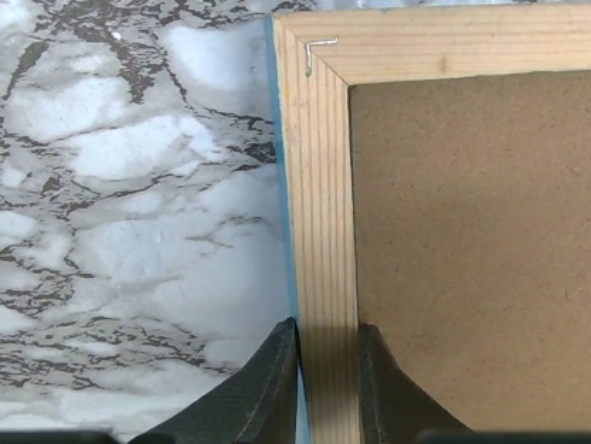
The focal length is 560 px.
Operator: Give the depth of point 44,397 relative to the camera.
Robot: 15.4 cm
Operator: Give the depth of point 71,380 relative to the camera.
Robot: 15.4 cm
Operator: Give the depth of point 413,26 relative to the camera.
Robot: 12.0 cm
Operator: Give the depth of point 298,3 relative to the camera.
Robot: 13.2 cm
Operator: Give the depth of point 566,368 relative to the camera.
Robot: 16.0 cm
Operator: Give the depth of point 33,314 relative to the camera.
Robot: 14.7 cm
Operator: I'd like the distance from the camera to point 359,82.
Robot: 12.2 cm
